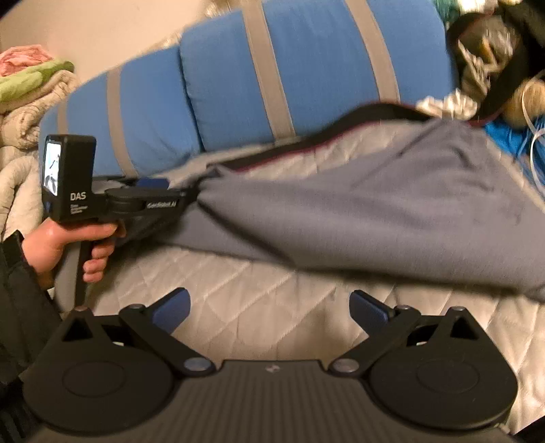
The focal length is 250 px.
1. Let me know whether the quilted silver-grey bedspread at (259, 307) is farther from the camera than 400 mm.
no
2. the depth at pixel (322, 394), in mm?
Close to 46 mm.
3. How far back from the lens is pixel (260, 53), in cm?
Maybe 41 cm.
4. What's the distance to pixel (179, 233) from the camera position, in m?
I'd say 0.31 m.
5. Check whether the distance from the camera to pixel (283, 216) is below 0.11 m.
no
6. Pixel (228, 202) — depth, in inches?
Roughly 10 in from the viewpoint.
